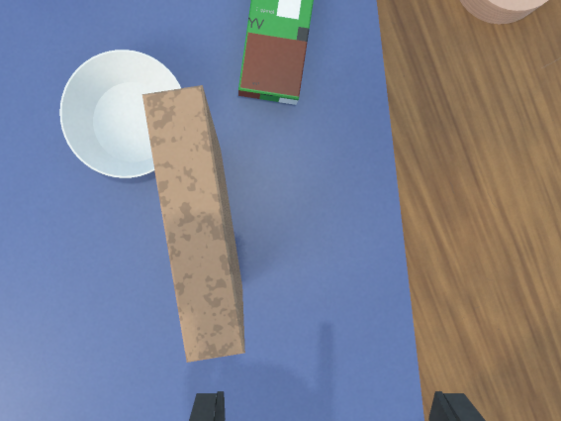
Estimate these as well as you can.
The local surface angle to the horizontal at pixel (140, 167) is 63 degrees.
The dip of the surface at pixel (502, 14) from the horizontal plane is 90 degrees.
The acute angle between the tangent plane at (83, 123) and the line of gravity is 28 degrees.
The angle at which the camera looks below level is 85 degrees.
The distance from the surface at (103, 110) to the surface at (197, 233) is 18 centimeters.
